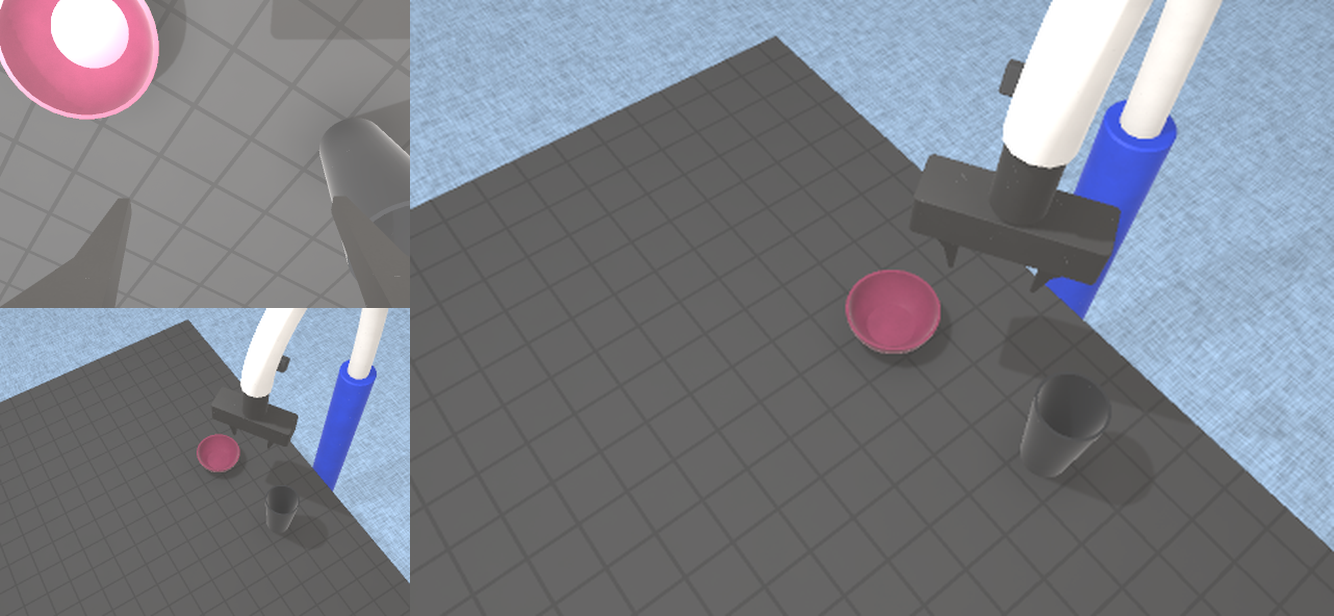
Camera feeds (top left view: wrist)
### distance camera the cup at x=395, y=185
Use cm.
21.9 centimeters.

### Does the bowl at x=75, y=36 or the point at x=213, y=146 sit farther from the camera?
The point at x=213, y=146.

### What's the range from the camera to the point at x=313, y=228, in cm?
35.4 centimeters.

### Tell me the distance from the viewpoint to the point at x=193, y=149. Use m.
0.318 meters.

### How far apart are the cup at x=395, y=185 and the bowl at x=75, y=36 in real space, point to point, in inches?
8.2 inches.

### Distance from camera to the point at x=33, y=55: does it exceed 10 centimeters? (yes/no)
Yes.

